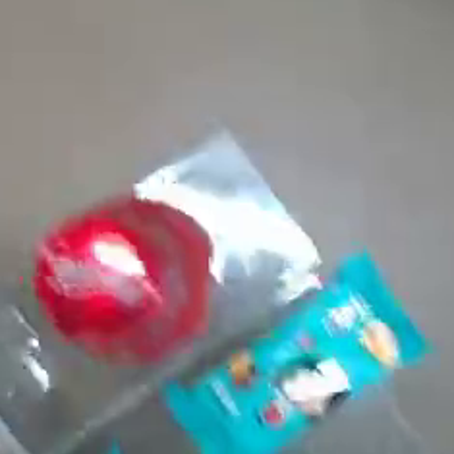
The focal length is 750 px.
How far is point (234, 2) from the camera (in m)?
0.49
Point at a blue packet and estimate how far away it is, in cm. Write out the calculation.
Location: (350, 333)
Edge pixels: (192, 437), (395, 300)
Apparent span = √((395 - 192)² + (437 - 300)²) = 245 px
Physical span ≈ 11.8 cm
Distance from the camera = focal length × physical span / apparent span = 750 × 11.8 / 245 = 36.1 cm
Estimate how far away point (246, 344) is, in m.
0.38
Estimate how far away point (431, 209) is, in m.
0.47
